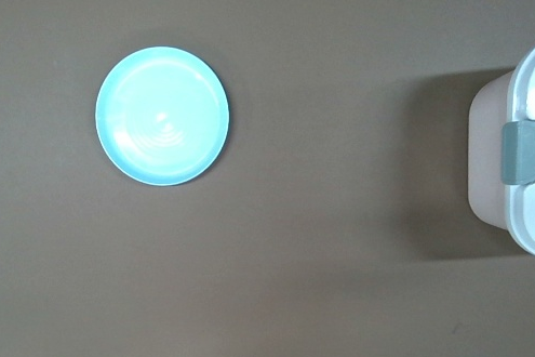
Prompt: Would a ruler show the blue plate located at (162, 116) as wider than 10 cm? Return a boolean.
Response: true

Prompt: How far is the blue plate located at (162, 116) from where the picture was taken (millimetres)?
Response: 584 mm

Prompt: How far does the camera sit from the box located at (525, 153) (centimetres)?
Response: 42.7 cm

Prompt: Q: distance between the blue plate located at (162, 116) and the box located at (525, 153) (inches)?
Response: 17.1 in

